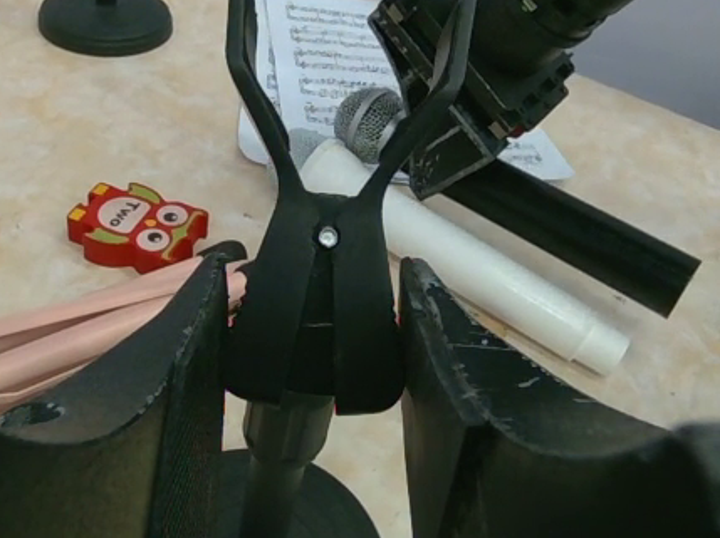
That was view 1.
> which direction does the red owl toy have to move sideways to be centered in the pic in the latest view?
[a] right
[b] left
[a]
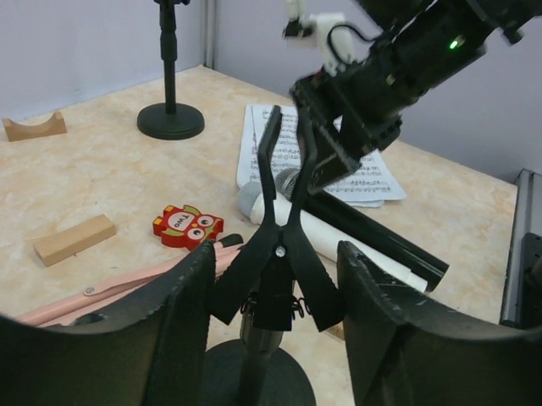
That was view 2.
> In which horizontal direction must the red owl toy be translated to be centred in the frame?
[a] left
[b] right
[b]
